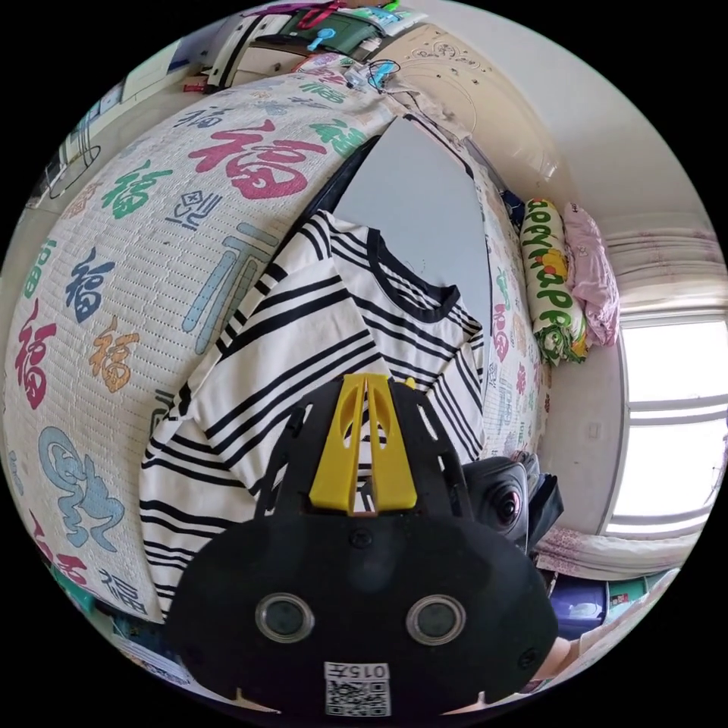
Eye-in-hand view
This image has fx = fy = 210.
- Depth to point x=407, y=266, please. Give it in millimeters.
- 280 millimeters
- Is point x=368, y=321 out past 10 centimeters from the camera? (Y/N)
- Y
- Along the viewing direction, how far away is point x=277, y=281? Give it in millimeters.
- 161 millimeters
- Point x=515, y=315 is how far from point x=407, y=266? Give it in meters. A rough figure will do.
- 0.55 meters
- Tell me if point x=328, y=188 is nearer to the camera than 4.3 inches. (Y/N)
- N
